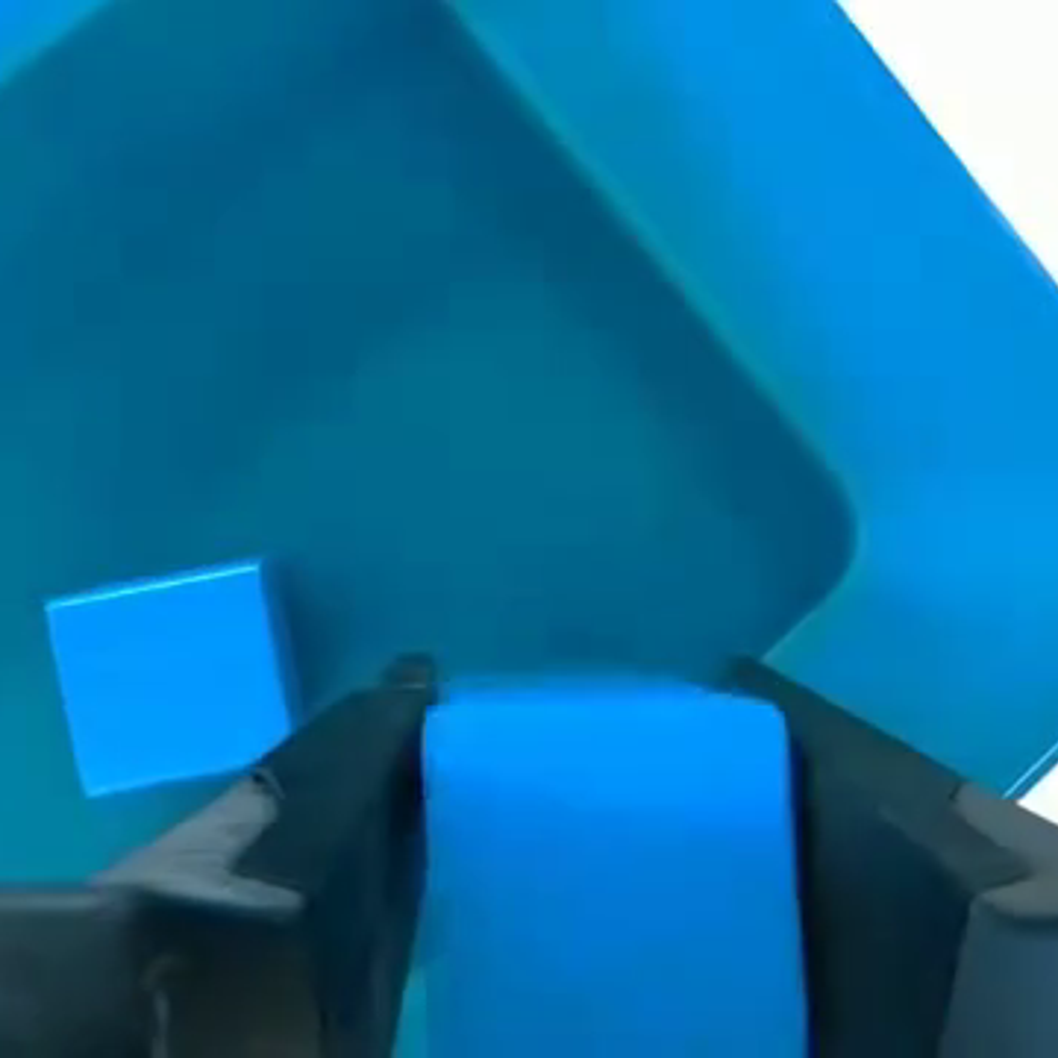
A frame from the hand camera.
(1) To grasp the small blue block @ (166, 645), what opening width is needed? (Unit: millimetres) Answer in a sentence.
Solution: The small blue block @ (166, 645) measures 30 millimetres across.
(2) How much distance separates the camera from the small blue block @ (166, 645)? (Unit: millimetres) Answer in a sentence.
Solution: The small blue block @ (166, 645) appears at a camera distance of 136 millimetres.
